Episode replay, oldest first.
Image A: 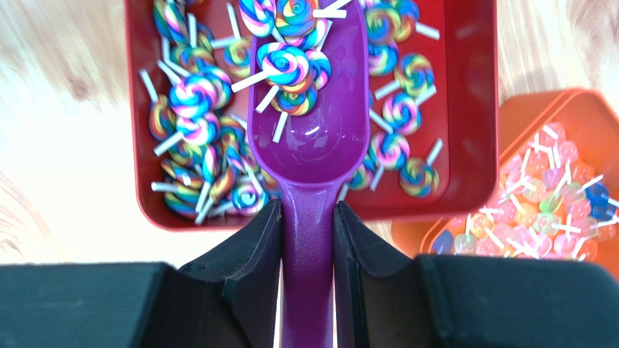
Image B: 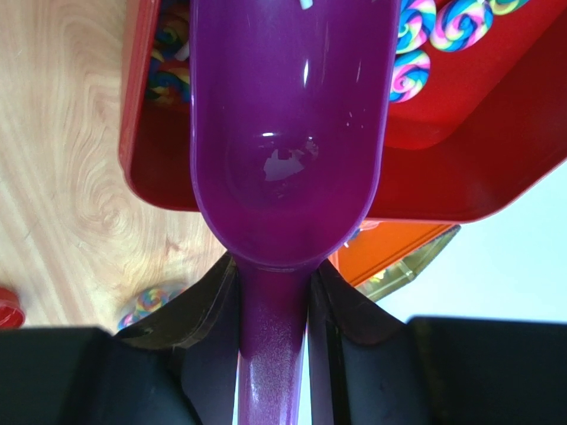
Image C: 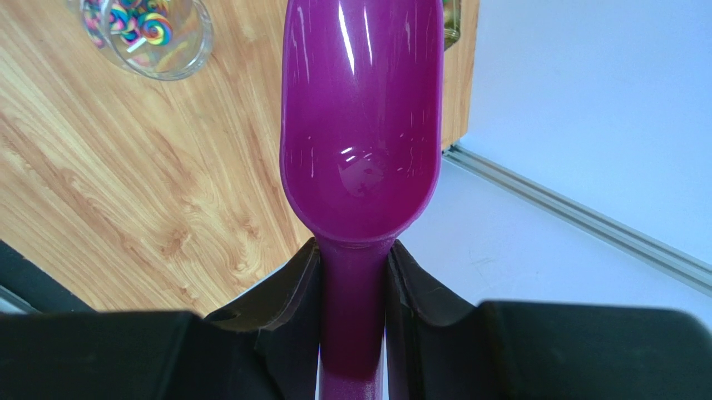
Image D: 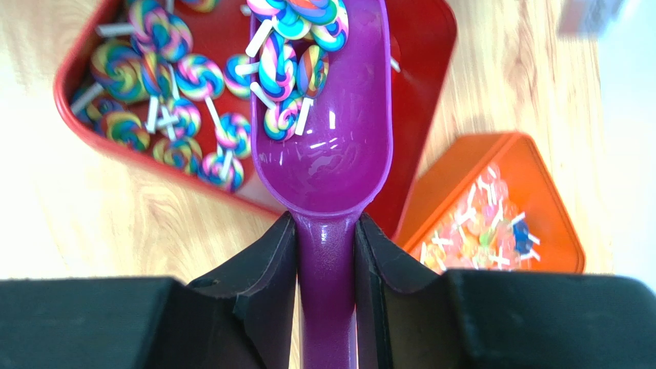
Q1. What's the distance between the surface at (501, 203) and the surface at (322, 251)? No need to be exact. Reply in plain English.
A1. distance from the surface at (501, 203) to the surface at (322, 251) is roughly 30 cm

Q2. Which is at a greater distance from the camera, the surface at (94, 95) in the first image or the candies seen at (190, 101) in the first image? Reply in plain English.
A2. Of the surface at (94, 95) in the first image and the candies seen at (190, 101) in the first image, the one sitting further away is the surface at (94, 95) in the first image.

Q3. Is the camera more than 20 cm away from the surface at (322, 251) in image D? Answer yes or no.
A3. No

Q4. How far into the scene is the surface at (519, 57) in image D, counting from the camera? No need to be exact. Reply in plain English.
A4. The camera is separated from the surface at (519, 57) in image D by 36 cm.

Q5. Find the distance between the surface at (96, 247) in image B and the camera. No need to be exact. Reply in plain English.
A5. The surface at (96, 247) in image B has a depth from the camera of 24 cm.

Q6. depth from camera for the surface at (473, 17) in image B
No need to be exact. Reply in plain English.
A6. The estimated depth of the surface at (473, 17) in image B from the camera is 16 cm.

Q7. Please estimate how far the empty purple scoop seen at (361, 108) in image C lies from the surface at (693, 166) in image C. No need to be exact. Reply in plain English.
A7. Between the empty purple scoop seen at (361, 108) in image C and the surface at (693, 166) in image C, the distance is 60 cm.

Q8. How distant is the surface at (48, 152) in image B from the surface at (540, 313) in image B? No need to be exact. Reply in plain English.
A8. The distance of the surface at (540, 313) in image B from the surface at (48, 152) in image B is about 67 cm.

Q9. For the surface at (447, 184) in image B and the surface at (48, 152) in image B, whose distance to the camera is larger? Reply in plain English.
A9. Between the surface at (447, 184) in image B and the surface at (48, 152) in image B, the object deeper in the scene is the surface at (447, 184) in image B.

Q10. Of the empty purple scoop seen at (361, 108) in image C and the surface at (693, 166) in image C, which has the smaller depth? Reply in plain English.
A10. Of the empty purple scoop seen at (361, 108) in image C and the surface at (693, 166) in image C, the shallower in depth is the empty purple scoop seen at (361, 108) in image C.

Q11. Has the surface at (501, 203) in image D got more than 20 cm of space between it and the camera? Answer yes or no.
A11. Yes

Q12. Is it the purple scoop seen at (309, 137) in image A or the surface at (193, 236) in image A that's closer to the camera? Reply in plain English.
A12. Weighing the purple scoop seen at (309, 137) in image A against the surface at (193, 236) in image A for camera distance, the nearer is the purple scoop seen at (309, 137) in image A.

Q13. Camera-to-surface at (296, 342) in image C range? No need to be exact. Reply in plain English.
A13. Judging by eye, the surface at (296, 342) in image C is 7 cm from the camera.

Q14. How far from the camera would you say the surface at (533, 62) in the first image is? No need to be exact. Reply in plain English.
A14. The z-distance from the camera to the surface at (533, 62) in the first image is 28 cm.

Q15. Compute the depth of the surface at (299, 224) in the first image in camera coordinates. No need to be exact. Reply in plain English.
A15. From where the picture was taken, the surface at (299, 224) in the first image is about 12 cm away.

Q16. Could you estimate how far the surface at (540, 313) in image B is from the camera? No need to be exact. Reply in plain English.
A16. The distance between the lens and the surface at (540, 313) in image B is 59 cm.

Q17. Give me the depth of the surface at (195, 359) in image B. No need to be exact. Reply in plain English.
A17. From the lens, the surface at (195, 359) in image B is about 7 cm away.

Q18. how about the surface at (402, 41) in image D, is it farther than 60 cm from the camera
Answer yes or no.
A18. No

